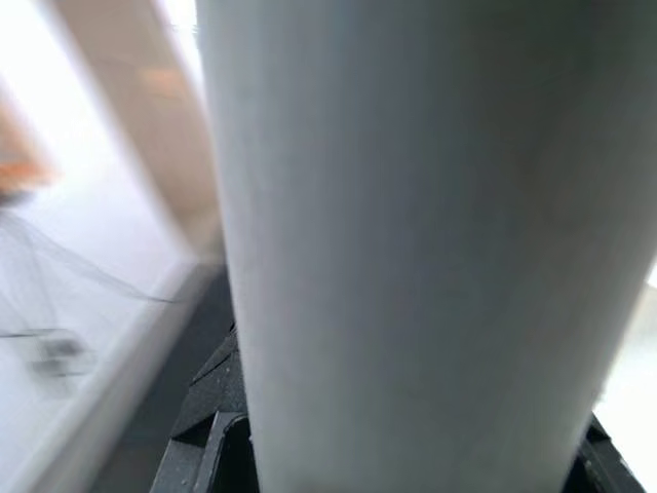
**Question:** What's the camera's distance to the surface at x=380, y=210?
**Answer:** Somewhere near 4.2cm.

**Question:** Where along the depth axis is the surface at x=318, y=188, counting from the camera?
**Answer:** Somewhere near 4.4cm.

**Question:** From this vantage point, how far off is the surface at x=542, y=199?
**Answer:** Approximately 4.1cm.

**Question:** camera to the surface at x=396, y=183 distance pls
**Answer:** 4.1cm, roughly.

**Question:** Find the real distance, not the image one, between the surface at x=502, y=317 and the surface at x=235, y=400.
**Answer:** roughly 4.3cm

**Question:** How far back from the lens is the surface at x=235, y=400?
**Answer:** Its depth is about 6.5cm.

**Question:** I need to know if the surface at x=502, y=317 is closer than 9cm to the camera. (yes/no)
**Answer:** yes

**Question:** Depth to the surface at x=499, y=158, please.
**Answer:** 3.9cm, roughly.

